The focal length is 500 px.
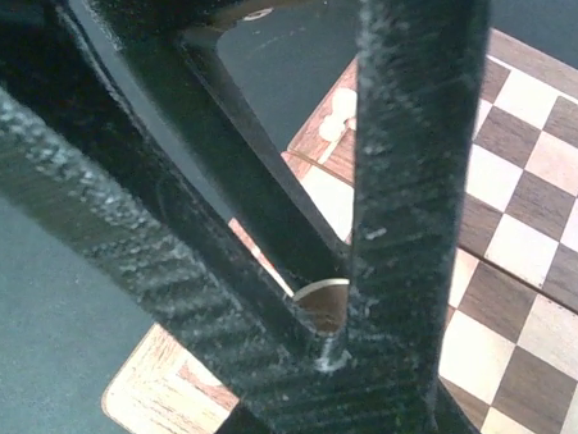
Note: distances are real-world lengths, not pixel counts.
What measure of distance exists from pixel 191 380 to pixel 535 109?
9.03 inches

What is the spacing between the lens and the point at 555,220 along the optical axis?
246 mm

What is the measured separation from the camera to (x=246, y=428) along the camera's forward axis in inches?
2.41

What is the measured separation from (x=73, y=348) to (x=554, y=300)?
8.97 inches

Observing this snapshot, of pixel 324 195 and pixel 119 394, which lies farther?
pixel 324 195

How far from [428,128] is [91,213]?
0.106ft

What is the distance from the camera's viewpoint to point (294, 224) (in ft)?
0.276

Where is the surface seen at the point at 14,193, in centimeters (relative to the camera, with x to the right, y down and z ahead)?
(-2.5, -0.2, 4.9)

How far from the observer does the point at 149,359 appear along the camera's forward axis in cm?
22.4

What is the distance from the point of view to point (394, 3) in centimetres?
3.6

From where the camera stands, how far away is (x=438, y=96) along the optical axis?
0.039 metres

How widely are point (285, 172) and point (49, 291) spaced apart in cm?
21.1

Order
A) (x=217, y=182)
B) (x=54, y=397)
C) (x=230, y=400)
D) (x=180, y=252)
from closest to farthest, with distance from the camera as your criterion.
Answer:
(x=180, y=252) → (x=217, y=182) → (x=230, y=400) → (x=54, y=397)

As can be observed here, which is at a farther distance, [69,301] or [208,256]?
[69,301]

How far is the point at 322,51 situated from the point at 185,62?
0.251 metres

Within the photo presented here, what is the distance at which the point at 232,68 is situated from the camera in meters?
0.308

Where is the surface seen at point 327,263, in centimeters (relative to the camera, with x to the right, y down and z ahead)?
(0.7, 0.8, 8.5)

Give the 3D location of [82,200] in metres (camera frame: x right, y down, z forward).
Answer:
(-0.019, -0.002, 0.049)

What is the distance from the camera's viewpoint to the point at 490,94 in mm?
276

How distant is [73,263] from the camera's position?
0.263 m

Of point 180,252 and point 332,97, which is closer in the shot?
point 180,252

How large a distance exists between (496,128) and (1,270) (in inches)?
10.53

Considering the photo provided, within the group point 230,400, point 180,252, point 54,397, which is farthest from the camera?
point 54,397
